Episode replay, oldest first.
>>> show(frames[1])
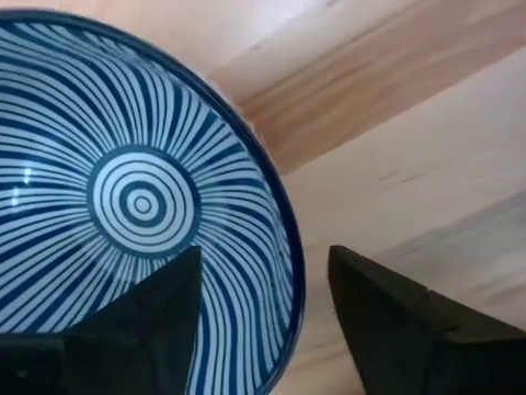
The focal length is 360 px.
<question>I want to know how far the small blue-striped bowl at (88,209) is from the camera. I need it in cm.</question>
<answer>About 14.3 cm</answer>
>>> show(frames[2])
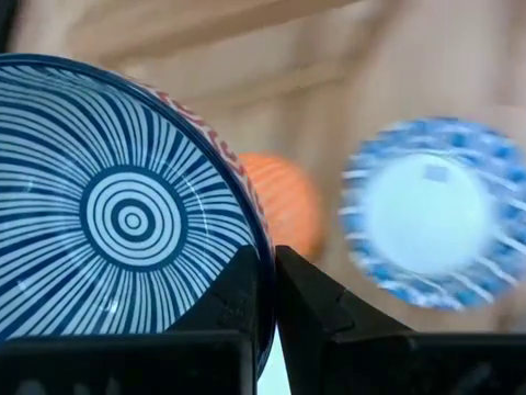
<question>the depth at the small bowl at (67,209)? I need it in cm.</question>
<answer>About 13.8 cm</answer>
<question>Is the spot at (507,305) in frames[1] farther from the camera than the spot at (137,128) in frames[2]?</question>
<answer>Yes</answer>
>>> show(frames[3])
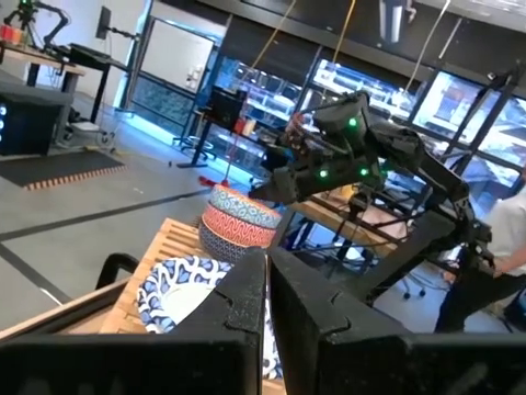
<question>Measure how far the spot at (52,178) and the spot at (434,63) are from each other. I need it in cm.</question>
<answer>About 476.5 cm</answer>
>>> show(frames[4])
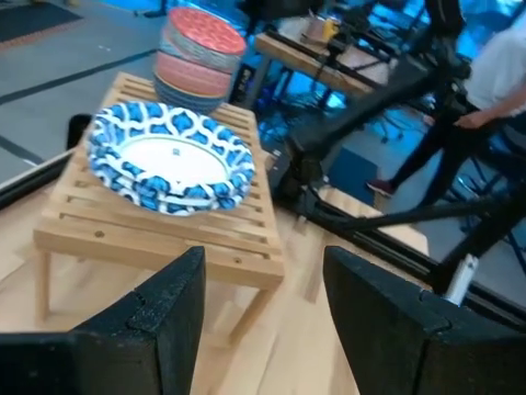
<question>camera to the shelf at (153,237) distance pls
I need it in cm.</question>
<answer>About 36.0 cm</answer>
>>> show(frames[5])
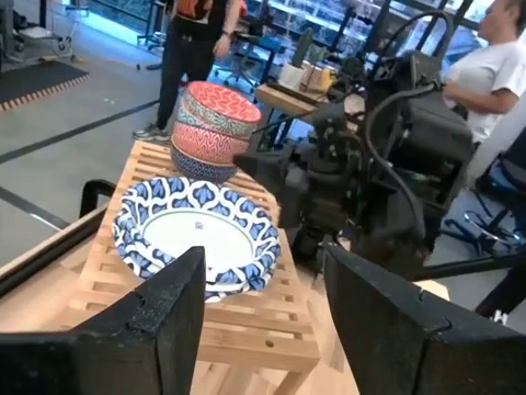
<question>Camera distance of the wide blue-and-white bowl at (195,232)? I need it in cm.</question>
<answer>About 44.1 cm</answer>
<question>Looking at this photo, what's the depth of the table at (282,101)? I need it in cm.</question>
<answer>About 213.5 cm</answer>
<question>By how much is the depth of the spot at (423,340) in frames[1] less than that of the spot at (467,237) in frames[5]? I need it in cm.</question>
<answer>327.8 cm</answer>
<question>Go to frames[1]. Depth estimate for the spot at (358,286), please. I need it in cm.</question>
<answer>About 8.6 cm</answer>
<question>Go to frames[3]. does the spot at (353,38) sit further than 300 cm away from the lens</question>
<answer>Yes</answer>
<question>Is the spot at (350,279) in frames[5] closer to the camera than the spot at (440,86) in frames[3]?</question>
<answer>Yes</answer>
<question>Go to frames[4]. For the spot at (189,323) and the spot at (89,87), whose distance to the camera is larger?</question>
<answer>The spot at (89,87)</answer>
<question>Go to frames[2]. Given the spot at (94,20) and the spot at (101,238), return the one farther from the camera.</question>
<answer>The spot at (94,20)</answer>
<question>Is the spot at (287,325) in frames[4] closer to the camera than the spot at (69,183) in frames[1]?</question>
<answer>No</answer>
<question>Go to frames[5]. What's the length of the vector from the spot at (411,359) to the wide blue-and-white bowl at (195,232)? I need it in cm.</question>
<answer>About 39.2 cm</answer>
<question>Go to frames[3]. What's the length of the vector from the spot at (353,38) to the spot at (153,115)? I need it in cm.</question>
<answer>About 315.2 cm</answer>
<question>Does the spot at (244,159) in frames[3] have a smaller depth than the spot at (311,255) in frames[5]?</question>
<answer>No</answer>
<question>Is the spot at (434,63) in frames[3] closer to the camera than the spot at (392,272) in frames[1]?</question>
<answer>No</answer>
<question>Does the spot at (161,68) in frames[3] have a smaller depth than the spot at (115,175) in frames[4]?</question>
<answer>No</answer>
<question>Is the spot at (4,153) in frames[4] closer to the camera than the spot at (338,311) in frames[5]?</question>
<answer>No</answer>
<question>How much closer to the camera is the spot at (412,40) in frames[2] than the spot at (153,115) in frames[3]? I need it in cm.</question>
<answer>511.4 cm</answer>
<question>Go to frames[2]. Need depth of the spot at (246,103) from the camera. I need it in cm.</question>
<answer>About 40.3 cm</answer>
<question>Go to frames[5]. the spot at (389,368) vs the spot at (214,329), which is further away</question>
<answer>The spot at (214,329)</answer>
